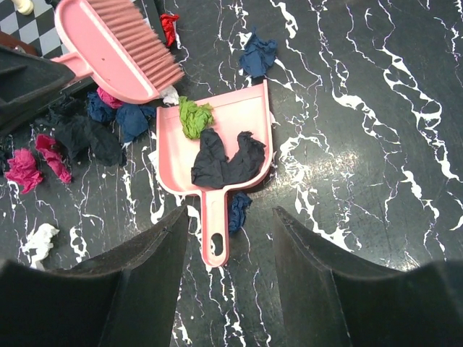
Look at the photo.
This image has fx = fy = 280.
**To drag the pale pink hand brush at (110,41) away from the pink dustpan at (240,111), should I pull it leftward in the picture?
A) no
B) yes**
B

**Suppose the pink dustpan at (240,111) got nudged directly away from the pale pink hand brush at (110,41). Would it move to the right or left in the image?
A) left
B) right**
B

